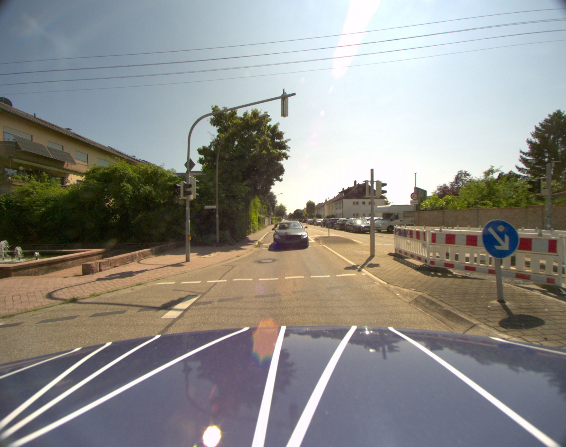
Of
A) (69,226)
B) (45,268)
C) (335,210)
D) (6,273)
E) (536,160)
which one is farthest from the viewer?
(335,210)

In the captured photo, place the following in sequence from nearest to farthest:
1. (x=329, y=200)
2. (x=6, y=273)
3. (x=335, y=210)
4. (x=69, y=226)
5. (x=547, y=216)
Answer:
(x=6, y=273), (x=547, y=216), (x=69, y=226), (x=335, y=210), (x=329, y=200)

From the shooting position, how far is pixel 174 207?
43.2ft

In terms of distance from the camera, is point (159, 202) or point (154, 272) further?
point (159, 202)

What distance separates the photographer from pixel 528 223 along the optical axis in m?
9.08

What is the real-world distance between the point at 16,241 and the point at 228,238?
42.7 feet

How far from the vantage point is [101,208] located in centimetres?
1233

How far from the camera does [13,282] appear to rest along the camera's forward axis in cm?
609

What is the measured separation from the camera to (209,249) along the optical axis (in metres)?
11.8

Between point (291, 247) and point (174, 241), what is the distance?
685 centimetres

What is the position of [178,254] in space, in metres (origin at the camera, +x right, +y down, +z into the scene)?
(-5.11, 1.53, 10.27)

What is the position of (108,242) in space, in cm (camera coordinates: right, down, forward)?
(-1057, 113, 1265)

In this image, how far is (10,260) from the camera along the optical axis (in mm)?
8065

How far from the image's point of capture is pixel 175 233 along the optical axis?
1215cm

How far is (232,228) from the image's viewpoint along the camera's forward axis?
13.7 m

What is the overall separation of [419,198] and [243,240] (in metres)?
15.2

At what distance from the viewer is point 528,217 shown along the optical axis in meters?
9.06

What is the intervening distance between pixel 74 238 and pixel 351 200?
47.8 meters

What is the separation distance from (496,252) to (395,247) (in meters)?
4.61

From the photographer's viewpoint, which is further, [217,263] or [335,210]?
[335,210]

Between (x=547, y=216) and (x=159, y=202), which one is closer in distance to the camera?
(x=547, y=216)

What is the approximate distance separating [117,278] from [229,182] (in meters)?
8.22

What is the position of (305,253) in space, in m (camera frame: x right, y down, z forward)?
(1.06, 1.43, 10.01)
